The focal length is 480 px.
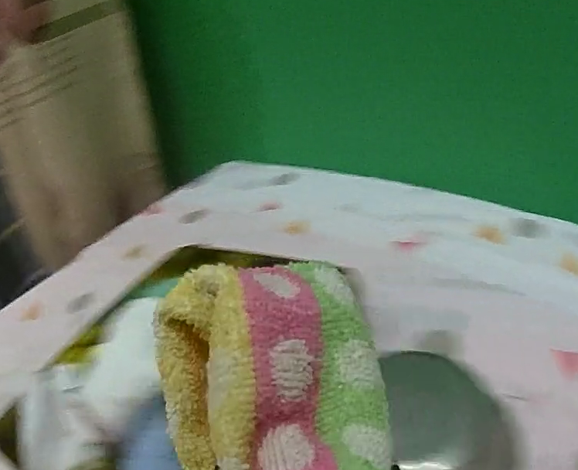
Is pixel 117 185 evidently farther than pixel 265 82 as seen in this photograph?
Yes

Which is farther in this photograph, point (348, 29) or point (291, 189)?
point (291, 189)

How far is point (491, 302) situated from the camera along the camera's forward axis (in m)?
0.336

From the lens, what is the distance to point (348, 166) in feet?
1.932

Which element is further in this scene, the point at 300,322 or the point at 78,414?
the point at 78,414

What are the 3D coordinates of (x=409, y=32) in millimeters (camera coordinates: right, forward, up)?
(118, 450, 215)

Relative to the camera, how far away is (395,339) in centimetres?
32.6

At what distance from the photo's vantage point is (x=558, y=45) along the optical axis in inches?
13.81

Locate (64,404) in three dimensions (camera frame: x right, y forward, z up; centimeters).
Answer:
(-15.4, 28.0, -10.7)

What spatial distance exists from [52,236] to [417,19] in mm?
559

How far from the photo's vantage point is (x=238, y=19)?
600 mm

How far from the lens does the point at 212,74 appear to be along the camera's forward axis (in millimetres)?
684

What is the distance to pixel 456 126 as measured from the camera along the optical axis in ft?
1.515

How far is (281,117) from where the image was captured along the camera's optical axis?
63.1 centimetres

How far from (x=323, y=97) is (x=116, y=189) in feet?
1.153

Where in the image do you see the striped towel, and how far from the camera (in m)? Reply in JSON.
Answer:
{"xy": [307, 434], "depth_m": 0.096}

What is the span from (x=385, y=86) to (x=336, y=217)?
15.8cm

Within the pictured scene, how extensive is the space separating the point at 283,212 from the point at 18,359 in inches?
12.80
